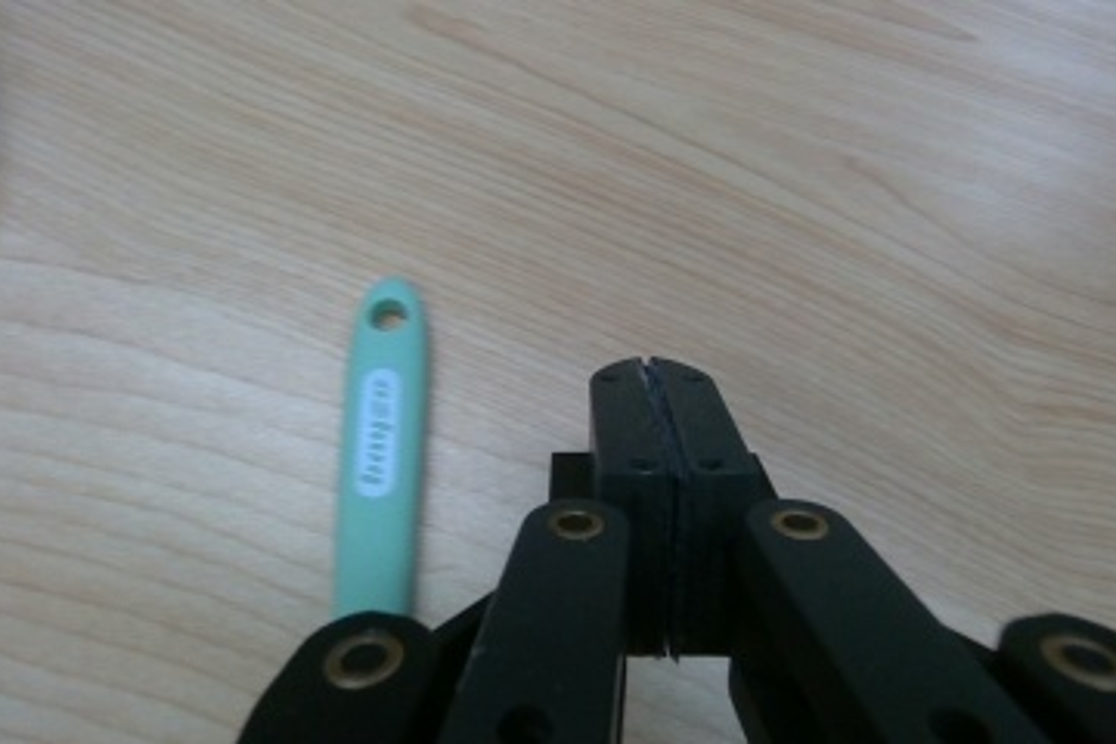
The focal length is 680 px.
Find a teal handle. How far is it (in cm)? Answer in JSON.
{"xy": [382, 469], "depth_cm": 12.2}
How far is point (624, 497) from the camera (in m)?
0.08
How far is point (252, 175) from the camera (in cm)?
15.1
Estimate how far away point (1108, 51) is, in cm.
18.8
